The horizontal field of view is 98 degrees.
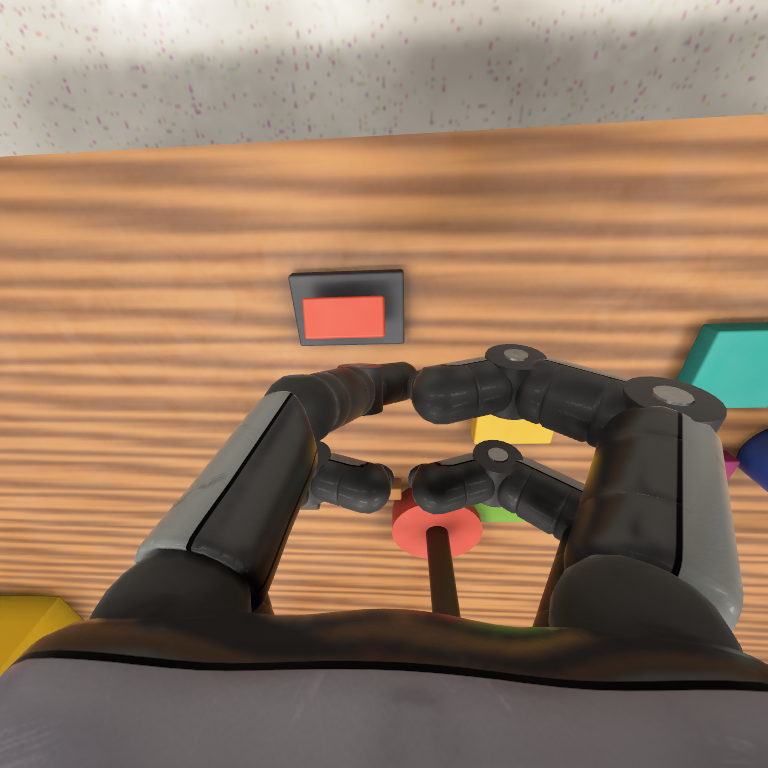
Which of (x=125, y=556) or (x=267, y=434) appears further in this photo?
(x=125, y=556)

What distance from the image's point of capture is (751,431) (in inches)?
13.00

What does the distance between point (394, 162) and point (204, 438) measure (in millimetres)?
322

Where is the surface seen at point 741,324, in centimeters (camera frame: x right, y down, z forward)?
(29.2, -4.9, 27.0)

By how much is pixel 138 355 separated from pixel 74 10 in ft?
3.29

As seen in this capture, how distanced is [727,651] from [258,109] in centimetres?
109.1

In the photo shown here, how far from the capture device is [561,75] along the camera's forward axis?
75.4 cm

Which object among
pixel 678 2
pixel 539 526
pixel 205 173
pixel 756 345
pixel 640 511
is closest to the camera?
pixel 640 511

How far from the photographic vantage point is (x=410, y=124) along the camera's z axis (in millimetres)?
808

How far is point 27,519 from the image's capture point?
0.45m

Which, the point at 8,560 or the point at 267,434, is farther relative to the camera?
the point at 8,560

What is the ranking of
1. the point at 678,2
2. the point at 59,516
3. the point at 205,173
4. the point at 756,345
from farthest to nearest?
the point at 678,2
the point at 59,516
the point at 756,345
the point at 205,173

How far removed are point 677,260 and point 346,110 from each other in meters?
0.85

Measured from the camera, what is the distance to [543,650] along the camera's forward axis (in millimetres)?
32

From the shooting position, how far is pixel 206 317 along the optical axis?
0.29m

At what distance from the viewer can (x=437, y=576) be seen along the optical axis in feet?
1.08

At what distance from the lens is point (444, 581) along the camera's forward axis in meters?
0.32

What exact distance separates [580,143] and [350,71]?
31.91 inches

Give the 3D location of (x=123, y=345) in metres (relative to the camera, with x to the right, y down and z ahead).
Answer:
(-0.240, -0.035, 0.305)

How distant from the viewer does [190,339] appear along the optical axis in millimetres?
299

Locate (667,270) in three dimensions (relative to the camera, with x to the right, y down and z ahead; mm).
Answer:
(219, -88, 255)

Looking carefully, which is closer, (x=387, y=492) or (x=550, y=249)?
(x=387, y=492)

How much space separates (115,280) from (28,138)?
105.2 cm
